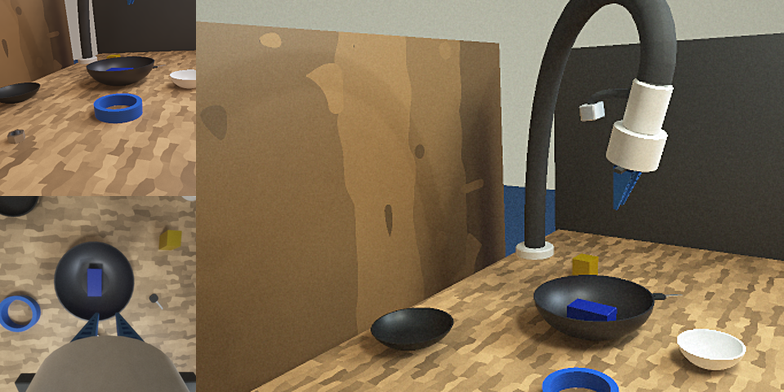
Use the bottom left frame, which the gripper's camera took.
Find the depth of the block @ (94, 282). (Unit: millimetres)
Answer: 302mm
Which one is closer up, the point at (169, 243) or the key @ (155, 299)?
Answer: the point at (169, 243)
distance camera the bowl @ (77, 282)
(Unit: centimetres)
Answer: 33.4cm
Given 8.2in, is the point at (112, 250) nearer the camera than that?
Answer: no
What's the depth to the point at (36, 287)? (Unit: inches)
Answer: 13.3in
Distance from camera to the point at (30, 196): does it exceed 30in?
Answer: no
